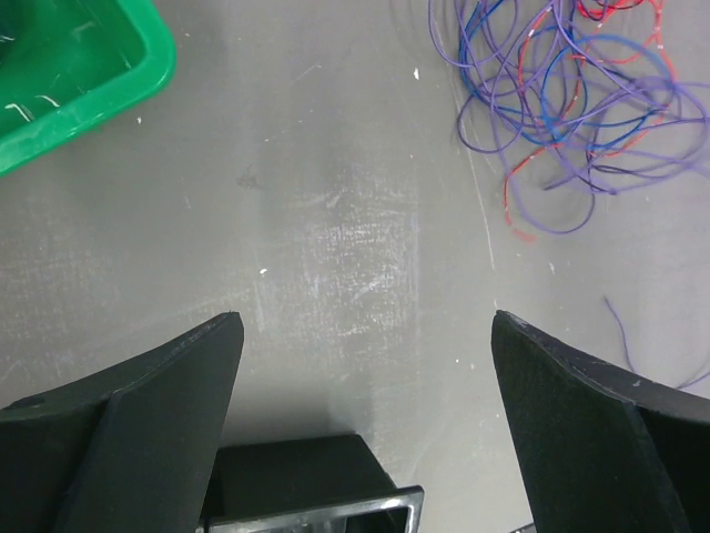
the green bin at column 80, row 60 side relative to gripper (left/right): left
fingertips to the green bin along approach axis: 13.1 centimeters
